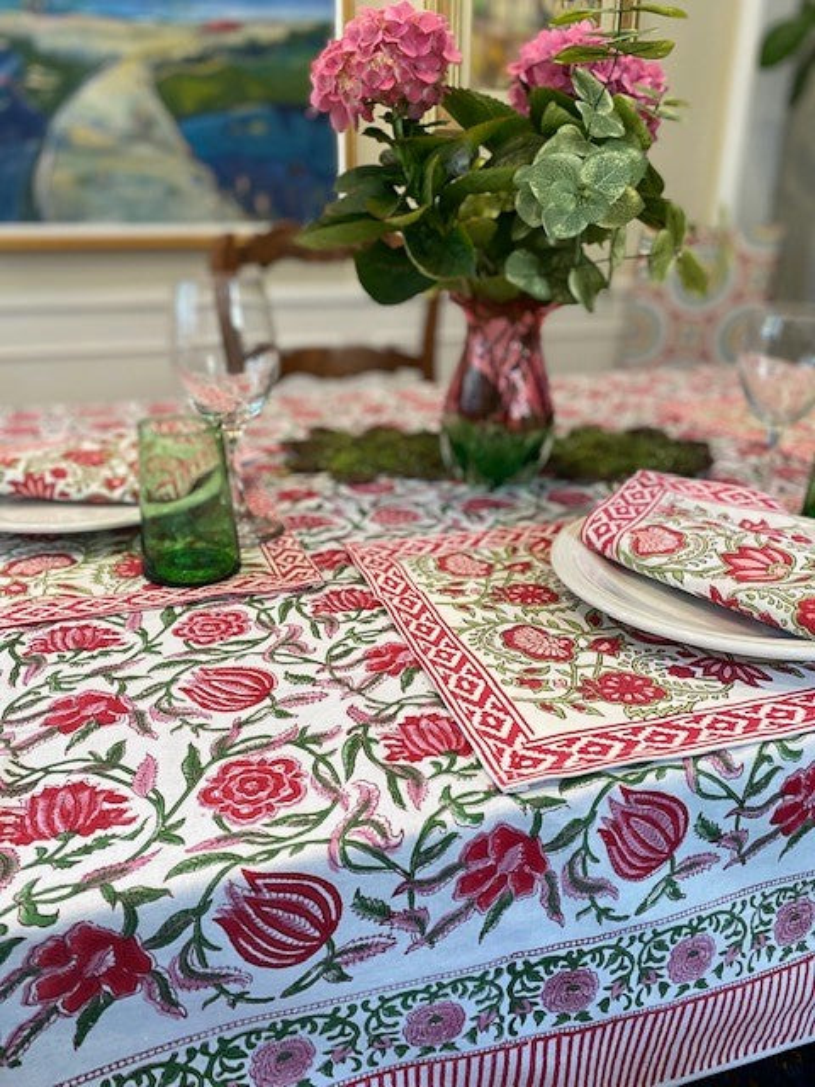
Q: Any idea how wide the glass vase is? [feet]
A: 0.3
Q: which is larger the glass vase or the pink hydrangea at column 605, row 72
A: glass vase
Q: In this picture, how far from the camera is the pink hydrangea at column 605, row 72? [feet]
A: 4.3
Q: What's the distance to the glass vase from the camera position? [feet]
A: 4.8
